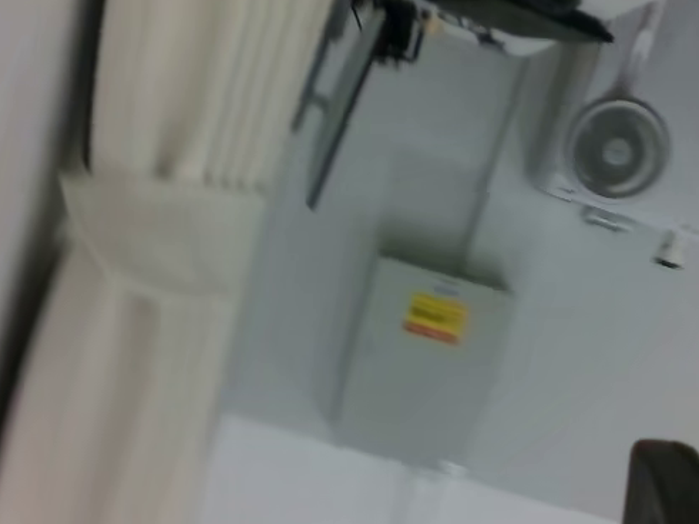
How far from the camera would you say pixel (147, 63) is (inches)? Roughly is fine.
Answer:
27 inches
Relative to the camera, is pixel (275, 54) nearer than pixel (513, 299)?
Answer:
yes
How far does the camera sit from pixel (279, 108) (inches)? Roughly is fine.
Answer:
30 inches
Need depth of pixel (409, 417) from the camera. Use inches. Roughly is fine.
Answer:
135 inches
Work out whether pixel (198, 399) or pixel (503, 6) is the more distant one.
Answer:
pixel (503, 6)
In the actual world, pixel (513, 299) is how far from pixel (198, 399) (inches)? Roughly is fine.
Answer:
107 inches
